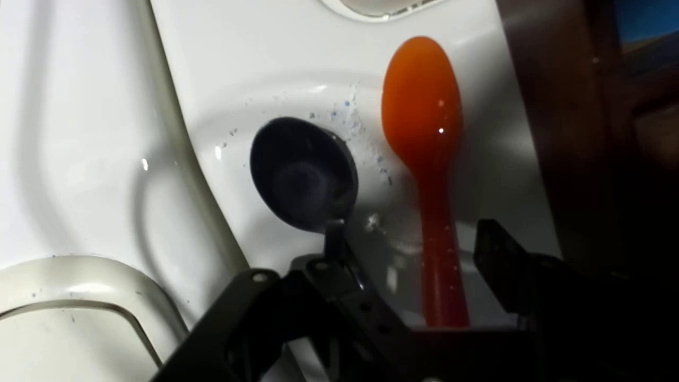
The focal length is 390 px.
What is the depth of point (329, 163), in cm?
15.5
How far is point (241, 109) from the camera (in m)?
0.163
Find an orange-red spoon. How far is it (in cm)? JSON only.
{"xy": [421, 101], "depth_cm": 14.9}
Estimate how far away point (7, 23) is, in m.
0.177
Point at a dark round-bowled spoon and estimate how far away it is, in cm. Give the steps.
Position in the image: (302, 175)
Opposite edges: (296, 227), (352, 159)
Size in pixels = sqrt((352 - 296)^2 + (227 - 159)^2) = 88 px
Real size: about 3.6 cm
Distance from the camera = focal length * real size / size in pixels = 390 * 3.6 / 88 = 16.0 cm
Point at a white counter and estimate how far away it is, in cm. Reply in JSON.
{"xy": [238, 48], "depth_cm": 16.8}
